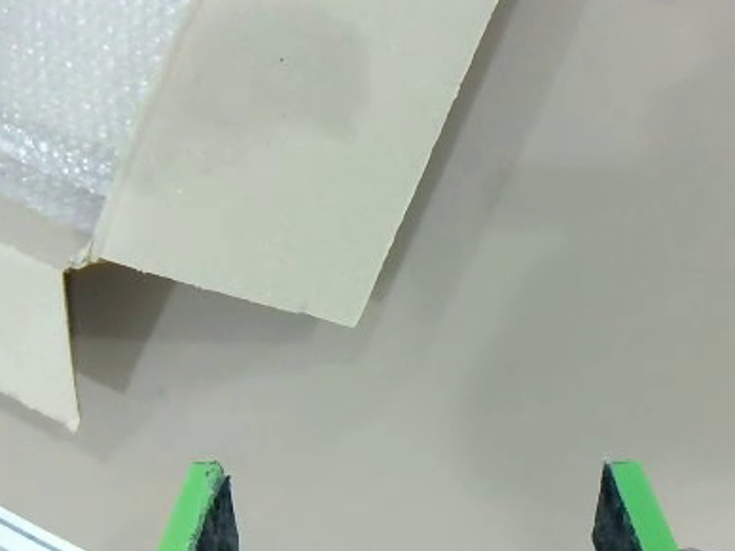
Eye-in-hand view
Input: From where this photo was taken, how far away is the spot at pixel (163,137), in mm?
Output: 266
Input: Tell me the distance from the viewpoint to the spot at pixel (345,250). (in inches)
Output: 12.5
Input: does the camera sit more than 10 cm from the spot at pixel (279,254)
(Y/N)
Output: Y.
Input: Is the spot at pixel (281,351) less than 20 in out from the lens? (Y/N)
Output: Y.
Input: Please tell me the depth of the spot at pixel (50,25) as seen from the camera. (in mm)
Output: 352
